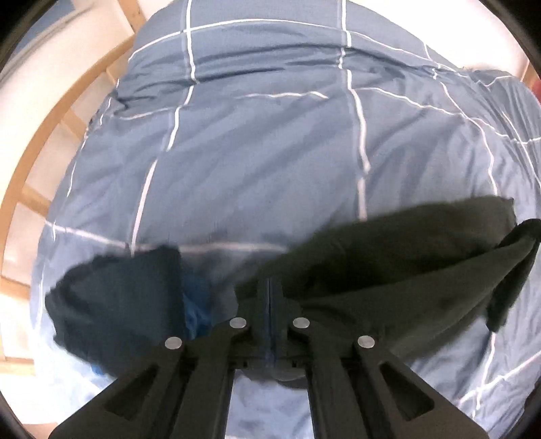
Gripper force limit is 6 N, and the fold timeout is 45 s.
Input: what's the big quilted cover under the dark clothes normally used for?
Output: It's normally used to keep someone warm in bed.
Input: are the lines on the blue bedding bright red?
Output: No, the lines on the bedding are white or pale.
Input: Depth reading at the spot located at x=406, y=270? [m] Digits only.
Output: 0.183
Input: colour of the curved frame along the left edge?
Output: light wood brown
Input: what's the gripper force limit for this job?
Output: 6 N
